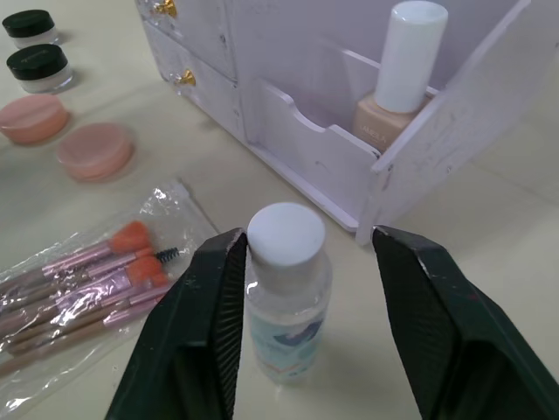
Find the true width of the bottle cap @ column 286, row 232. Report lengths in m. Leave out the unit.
0.021
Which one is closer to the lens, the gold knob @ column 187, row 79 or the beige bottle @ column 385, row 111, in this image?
beige bottle
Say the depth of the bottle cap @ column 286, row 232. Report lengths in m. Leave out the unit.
0.093
